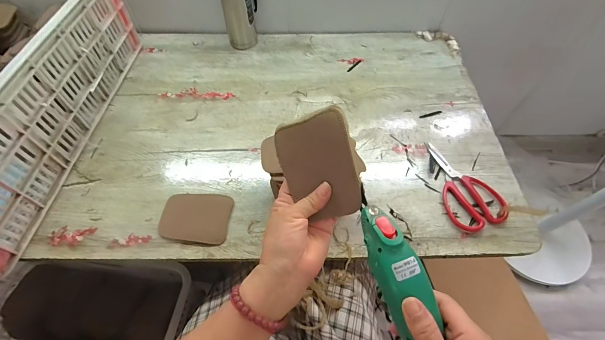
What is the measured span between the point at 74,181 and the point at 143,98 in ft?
0.747

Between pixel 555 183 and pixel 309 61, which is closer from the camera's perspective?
pixel 309 61

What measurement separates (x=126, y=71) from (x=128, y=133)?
0.207 metres

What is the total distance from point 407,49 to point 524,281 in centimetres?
87.9

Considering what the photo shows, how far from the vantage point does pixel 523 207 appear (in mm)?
511

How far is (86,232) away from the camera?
50.1 cm

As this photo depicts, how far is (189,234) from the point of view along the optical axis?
0.494m

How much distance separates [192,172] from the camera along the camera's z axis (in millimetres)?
564

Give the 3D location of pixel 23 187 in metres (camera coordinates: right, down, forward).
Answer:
(-0.450, 0.028, 0.477)

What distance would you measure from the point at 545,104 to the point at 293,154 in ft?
5.949

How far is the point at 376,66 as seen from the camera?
73.5 centimetres

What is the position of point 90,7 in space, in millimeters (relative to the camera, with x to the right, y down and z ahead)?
(-420, -321, 585)

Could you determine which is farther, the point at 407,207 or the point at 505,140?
the point at 505,140

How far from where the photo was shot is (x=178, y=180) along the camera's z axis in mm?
555

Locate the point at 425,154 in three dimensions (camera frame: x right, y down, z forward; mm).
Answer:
(246, -31, 592)

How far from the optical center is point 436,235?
502mm

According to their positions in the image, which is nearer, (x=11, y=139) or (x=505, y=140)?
(x=11, y=139)

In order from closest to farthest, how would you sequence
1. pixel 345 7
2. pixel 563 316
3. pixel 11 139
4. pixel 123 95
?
pixel 11 139 → pixel 123 95 → pixel 345 7 → pixel 563 316

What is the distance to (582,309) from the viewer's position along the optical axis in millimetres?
948

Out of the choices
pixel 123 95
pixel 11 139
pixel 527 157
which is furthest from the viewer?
pixel 527 157

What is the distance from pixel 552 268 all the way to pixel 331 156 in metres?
1.101

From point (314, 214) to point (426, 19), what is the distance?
2.348ft

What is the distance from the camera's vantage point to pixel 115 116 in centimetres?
64.5
